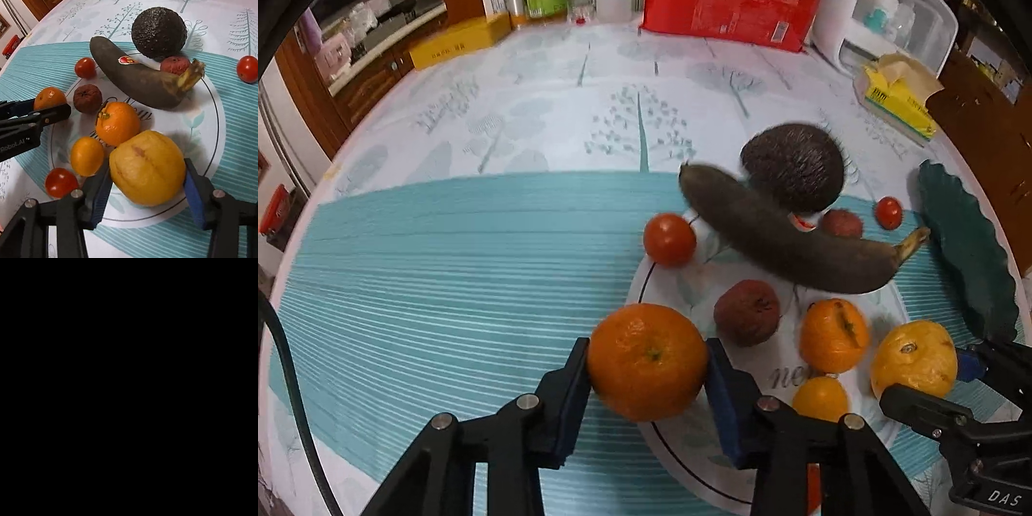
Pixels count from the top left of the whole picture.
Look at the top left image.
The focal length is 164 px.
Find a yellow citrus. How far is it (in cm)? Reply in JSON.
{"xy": [148, 167], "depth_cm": 8.8}
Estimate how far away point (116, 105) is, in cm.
13.5
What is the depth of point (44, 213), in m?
0.060
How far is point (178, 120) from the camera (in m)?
0.149
